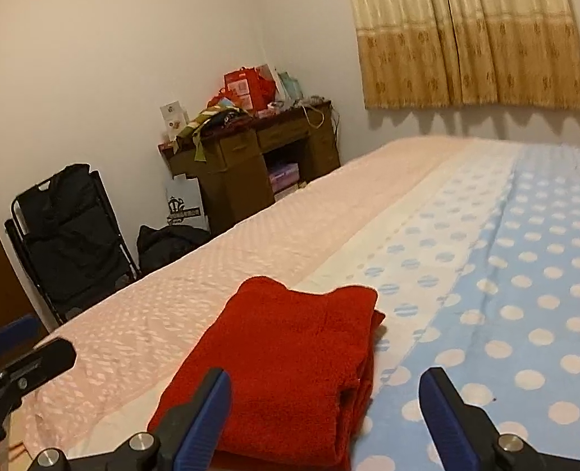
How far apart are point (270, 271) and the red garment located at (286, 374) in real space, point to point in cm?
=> The real-world distance between point (270, 271) and the red garment located at (286, 374) is approximately 31 centimetres.
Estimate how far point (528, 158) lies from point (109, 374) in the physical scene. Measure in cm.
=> The Euclidean distance from point (109, 374) to point (528, 158) measures 121 centimetres.
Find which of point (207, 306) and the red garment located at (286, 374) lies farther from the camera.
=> Seen from the camera, of point (207, 306) and the red garment located at (286, 374) the further one is point (207, 306).
